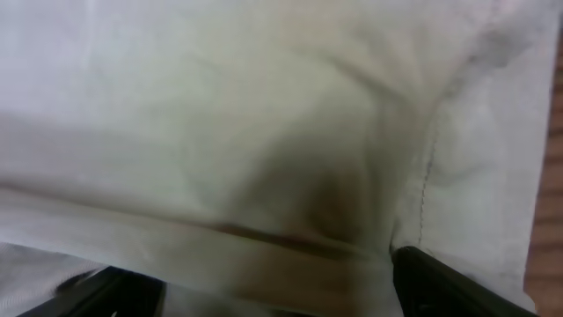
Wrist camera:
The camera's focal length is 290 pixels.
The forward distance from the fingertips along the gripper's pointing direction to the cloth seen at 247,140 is 3.0 centimeters.
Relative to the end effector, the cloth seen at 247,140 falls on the left.
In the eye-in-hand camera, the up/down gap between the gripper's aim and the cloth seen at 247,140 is 3.2 centimeters up.
